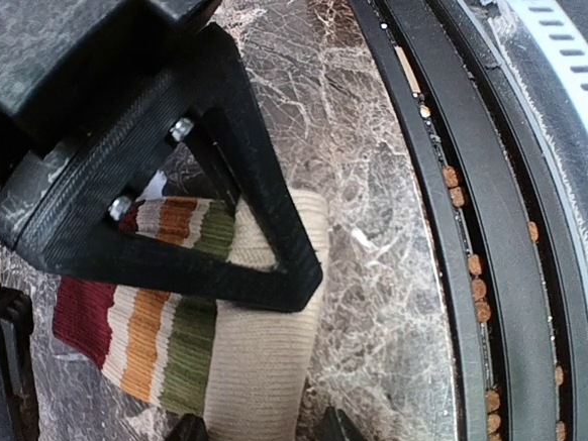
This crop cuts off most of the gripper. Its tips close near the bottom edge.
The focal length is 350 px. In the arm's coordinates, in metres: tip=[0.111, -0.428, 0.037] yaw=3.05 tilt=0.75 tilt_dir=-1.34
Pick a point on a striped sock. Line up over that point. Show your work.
Striped sock: pixel (255, 352)
Going straight down, the gripper lands at: (269, 419)
Error right in the image ≈ -0.003 m
Error up in the image ≈ 0.021 m
Image right, in the arm's axes = (cos(yaw), sin(yaw)) = (cos(3.05), sin(3.05)) = (-0.996, 0.091)
Image up, in the arm's axes = (-sin(yaw), cos(yaw)) = (-0.091, -0.996)
Move = error right · image right + error up · image up = -0.003 · (-0.996, 0.091) + 0.021 · (-0.091, -0.996) = (0.001, -0.021) m
Goal = tip + move = (0.111, -0.428) + (0.001, -0.021) = (0.112, -0.449) m
Distance to move = √(0.001² + (-0.021)²) = 0.021 m
Lined up before the move (within 0.02 m)? 0.021 ≥ 0.02, so no
